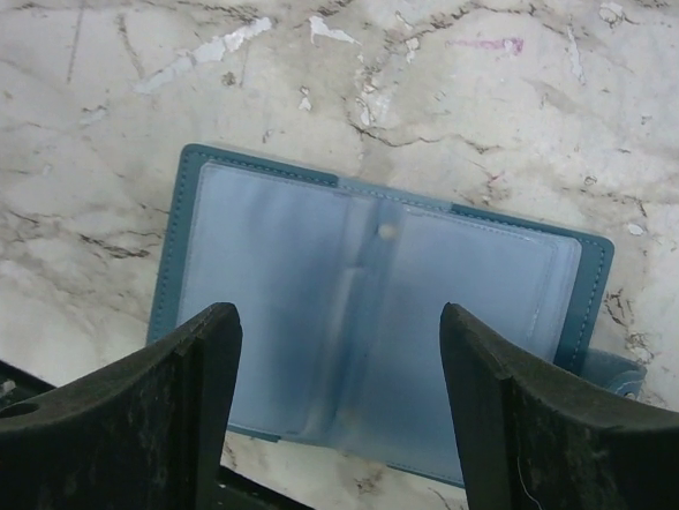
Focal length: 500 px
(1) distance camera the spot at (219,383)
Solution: 128 millimetres
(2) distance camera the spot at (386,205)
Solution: 179 millimetres
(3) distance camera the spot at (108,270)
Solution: 206 millimetres
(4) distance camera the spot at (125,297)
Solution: 207 millimetres
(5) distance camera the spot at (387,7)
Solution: 176 millimetres
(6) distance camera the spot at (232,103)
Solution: 189 millimetres
